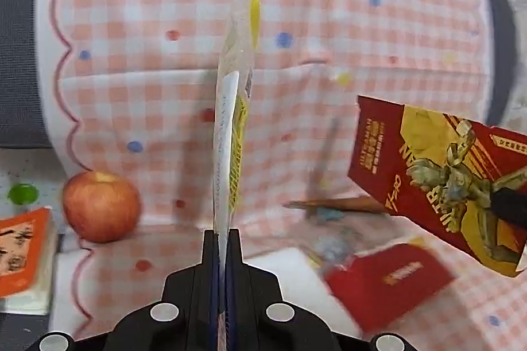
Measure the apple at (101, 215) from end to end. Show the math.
True span: about 7.1 cm
Edges: (101, 172), (101, 244)
Span in the image = 244 - 172 = 72 px
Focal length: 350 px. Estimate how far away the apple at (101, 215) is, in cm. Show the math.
Distance from the camera = focal length * true span / span in the image = 350 * 7.1 / 72 = 34.5 cm
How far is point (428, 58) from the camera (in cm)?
37.7
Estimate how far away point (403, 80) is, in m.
0.377
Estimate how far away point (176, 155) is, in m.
0.355
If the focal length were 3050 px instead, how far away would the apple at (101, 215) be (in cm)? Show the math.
Distance from the camera = focal length * true span / span in the image = 3050 * 7.1 / 72 = 300.8 cm
